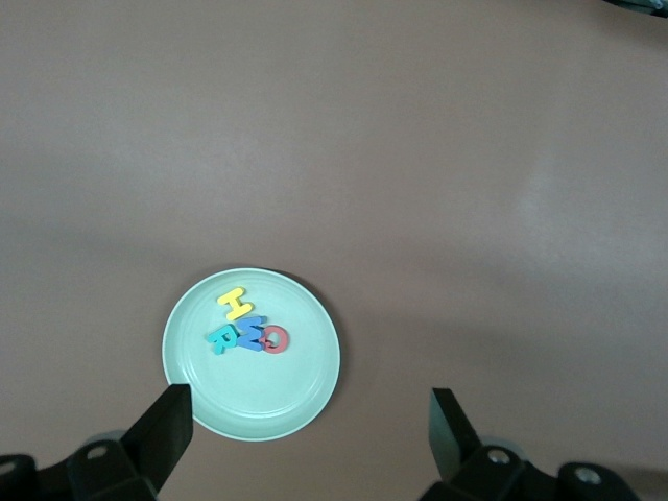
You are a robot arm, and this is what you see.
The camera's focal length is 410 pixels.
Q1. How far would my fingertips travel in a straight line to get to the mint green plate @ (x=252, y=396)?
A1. 33.9 centimetres

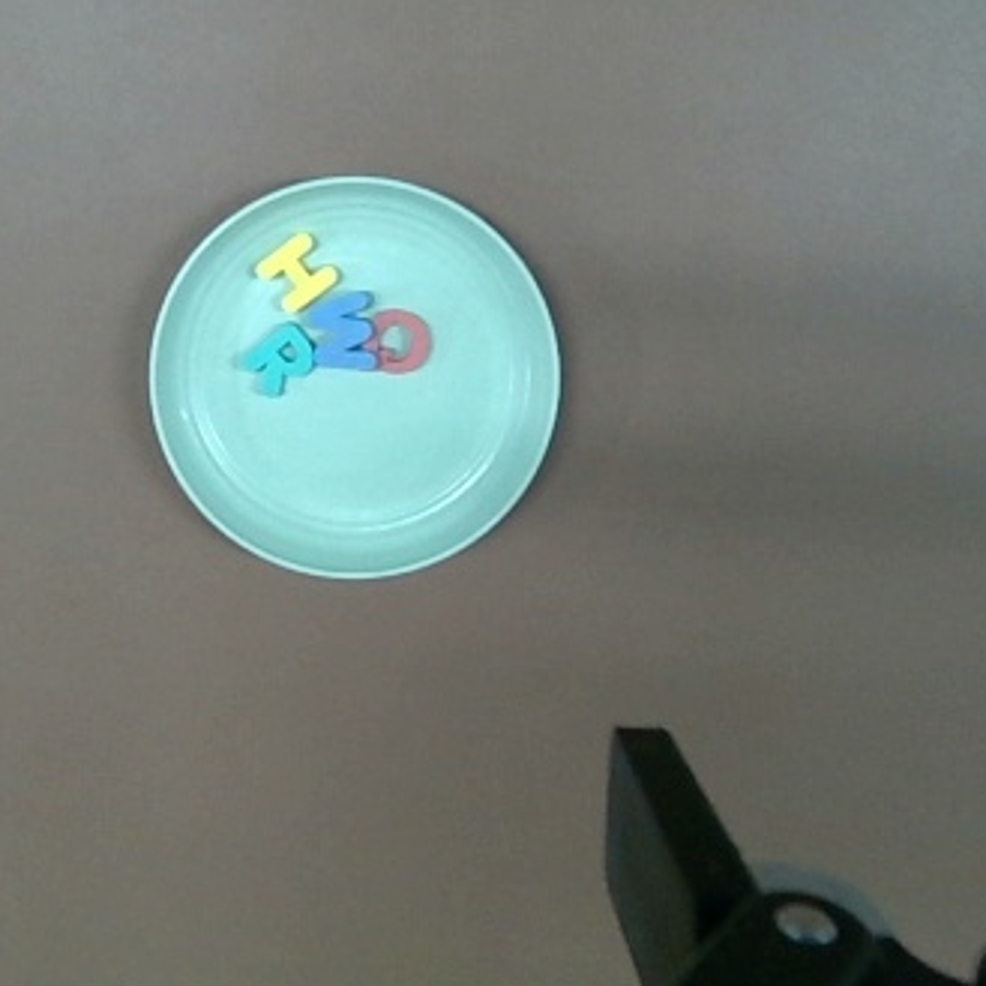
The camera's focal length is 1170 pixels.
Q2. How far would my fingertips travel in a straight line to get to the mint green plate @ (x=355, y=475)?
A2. 43.1 centimetres

